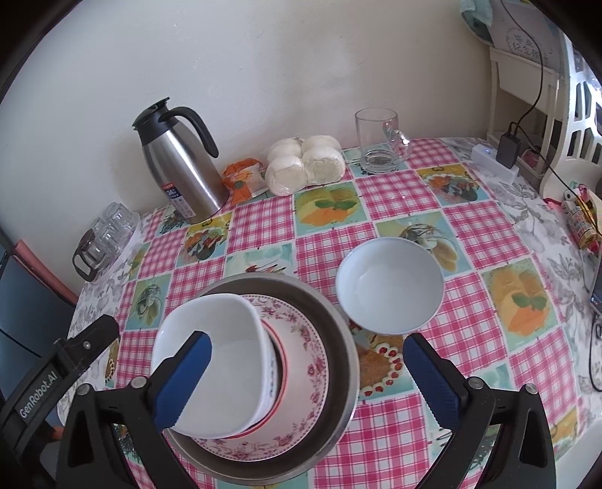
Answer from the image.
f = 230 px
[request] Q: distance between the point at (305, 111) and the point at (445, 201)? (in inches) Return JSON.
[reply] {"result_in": 14.3}
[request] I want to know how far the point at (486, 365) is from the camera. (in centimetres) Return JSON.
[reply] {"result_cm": 18.4}
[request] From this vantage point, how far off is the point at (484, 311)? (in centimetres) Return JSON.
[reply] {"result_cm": 21.8}
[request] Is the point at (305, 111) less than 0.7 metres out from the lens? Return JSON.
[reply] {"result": true}
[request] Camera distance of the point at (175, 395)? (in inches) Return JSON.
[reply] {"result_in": 2.8}
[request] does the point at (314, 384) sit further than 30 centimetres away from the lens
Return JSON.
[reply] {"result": false}
